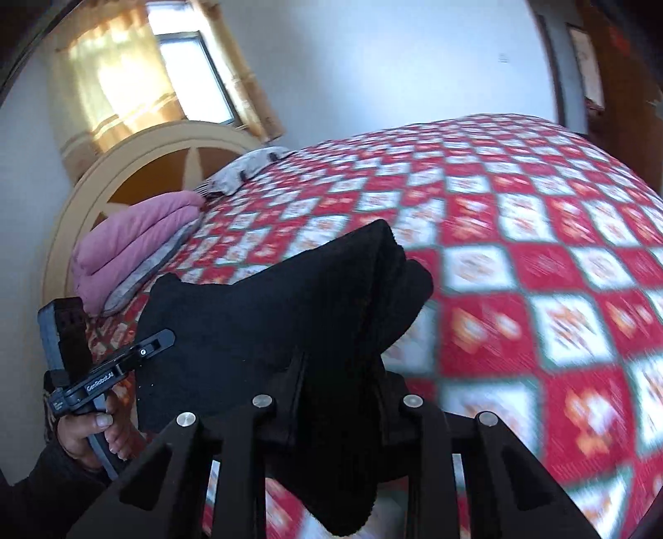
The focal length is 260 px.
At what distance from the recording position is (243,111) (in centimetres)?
146.3

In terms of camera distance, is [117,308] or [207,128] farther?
[207,128]

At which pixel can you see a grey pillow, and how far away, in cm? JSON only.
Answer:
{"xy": [249, 166], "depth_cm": 112.1}

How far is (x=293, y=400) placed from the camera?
0.237ft

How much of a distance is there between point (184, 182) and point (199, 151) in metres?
0.225

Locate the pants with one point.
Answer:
[265, 315]

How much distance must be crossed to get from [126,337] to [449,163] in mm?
896

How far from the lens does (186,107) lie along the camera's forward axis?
119.6 centimetres

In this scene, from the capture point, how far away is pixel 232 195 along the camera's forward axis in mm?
1005

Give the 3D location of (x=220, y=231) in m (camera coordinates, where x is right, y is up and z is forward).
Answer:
(-0.335, 0.160, 0.687)

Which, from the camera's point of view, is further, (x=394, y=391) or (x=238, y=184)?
(x=238, y=184)

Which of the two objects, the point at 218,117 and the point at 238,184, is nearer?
the point at 238,184

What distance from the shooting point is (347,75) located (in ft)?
5.375

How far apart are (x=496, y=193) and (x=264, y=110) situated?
179.9 cm

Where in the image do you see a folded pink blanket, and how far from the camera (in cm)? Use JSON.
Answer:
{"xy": [137, 245], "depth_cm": 61.9}

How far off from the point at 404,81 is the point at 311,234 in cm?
202.6

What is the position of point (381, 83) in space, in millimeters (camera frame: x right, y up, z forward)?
(405, 1703, 1624)

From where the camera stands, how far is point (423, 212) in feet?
1.344

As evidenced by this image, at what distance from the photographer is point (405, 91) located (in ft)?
5.310

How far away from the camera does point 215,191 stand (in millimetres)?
1020

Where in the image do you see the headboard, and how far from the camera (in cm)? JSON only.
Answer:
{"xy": [137, 174], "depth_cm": 86.0}
